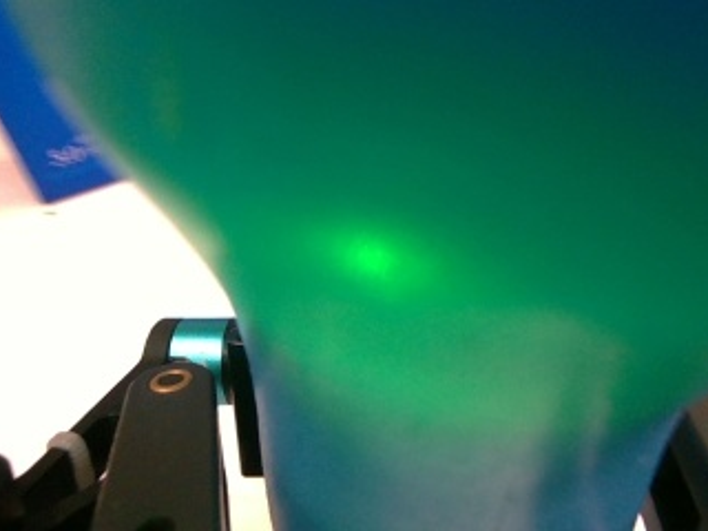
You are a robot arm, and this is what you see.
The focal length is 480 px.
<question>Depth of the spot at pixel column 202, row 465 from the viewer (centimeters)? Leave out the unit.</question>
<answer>6.0</answer>
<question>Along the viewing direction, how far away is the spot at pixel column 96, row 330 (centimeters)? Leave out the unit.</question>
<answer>25.0</answer>
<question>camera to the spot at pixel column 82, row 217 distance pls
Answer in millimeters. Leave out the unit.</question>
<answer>326</answer>
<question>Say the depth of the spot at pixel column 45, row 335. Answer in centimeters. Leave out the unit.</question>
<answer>24.9</answer>
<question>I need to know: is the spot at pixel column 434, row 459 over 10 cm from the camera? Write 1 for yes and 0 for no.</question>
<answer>0</answer>
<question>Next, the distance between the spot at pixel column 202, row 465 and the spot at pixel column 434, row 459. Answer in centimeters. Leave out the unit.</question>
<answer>2.9</answer>
